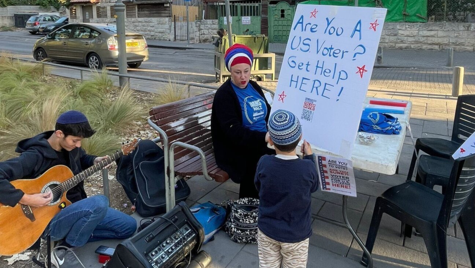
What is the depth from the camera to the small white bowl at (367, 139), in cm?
300.4
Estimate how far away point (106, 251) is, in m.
2.879
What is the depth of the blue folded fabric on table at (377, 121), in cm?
329.9
